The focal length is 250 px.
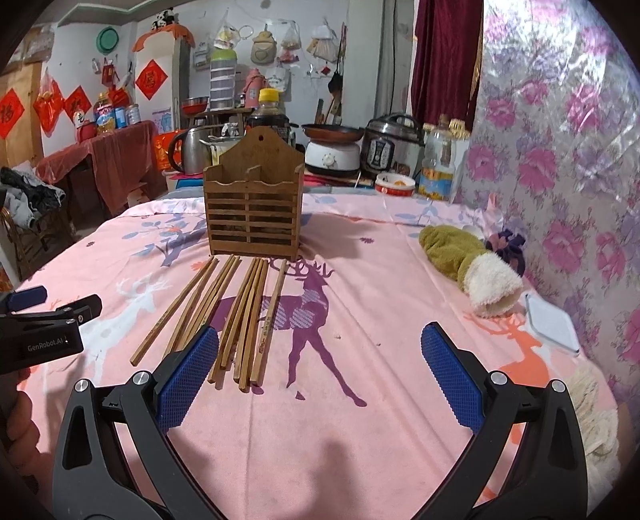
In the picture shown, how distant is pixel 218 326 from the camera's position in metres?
0.24

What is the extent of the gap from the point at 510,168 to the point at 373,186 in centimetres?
54.0

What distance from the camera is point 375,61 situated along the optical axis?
1.65 metres

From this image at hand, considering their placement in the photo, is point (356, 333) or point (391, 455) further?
point (356, 333)

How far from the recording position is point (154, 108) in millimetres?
1683

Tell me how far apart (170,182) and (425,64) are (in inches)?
79.24

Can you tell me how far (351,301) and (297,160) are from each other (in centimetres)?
22.7

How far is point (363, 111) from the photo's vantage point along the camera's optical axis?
1956mm

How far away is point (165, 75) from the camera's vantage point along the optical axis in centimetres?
150.7

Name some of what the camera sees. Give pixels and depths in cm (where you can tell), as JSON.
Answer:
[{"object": "dark red curtain", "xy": [444, 55]}, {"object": "white wall", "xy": [305, 57], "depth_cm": 178.4}, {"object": "pink deer-print cloth", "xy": [360, 400], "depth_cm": 17.6}]

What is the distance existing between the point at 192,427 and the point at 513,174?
0.72 m

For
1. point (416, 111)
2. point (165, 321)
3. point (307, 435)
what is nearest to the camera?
point (307, 435)

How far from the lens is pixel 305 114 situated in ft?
7.04

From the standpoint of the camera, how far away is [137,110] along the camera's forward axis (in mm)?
1337

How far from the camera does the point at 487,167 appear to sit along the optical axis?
0.53 metres

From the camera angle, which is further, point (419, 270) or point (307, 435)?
point (419, 270)

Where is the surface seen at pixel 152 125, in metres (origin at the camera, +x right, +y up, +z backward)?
(-1.473, 1.151, -1.559)

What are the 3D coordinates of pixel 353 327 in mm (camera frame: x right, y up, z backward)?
(35, -75, -250)
